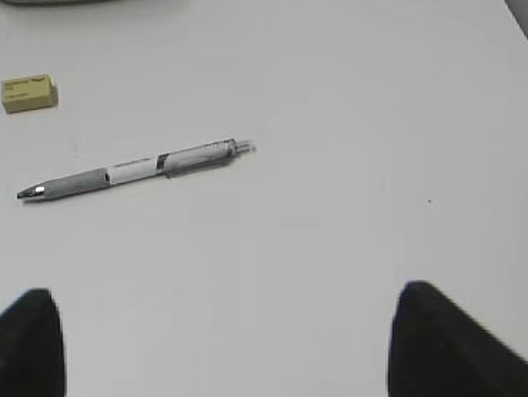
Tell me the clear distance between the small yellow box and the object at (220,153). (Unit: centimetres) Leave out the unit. 6.9
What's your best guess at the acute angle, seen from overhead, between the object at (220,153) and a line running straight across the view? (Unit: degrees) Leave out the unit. 18
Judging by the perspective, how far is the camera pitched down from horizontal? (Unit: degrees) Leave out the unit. 53
